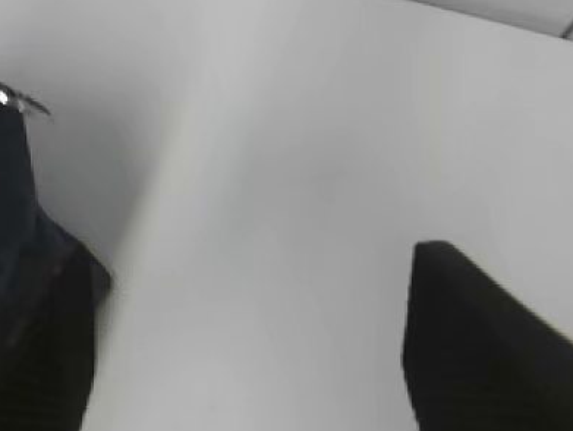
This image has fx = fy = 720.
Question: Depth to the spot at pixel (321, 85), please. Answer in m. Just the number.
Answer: 0.395

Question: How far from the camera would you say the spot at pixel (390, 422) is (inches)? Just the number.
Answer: 13.7

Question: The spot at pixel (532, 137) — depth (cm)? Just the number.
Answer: 39.1

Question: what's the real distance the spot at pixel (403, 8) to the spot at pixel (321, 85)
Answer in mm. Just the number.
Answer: 70

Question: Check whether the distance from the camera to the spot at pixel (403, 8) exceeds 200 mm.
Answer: yes

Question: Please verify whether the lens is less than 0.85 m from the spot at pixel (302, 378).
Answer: yes

